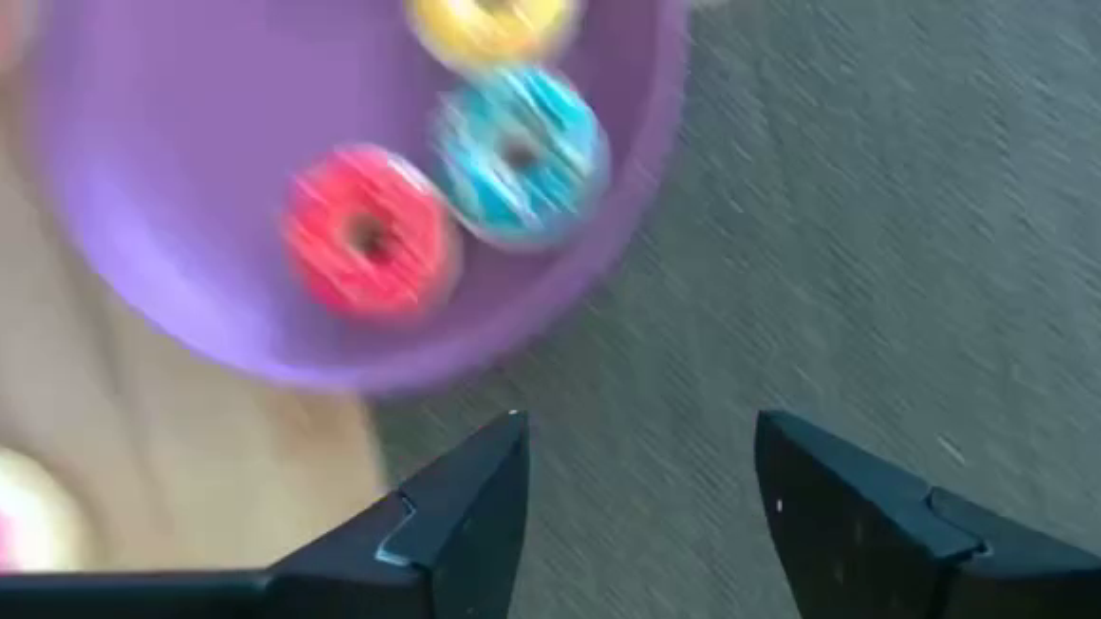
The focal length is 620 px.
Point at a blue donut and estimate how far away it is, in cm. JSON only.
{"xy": [521, 143], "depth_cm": 17.3}
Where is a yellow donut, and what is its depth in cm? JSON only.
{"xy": [483, 35], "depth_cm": 17.9}
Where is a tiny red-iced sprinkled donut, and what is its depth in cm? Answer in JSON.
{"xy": [374, 240], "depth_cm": 17.6}
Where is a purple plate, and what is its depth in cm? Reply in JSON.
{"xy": [202, 93], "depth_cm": 19.8}
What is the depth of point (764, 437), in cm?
10.4
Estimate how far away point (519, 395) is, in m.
0.20
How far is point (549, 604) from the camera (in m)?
0.20
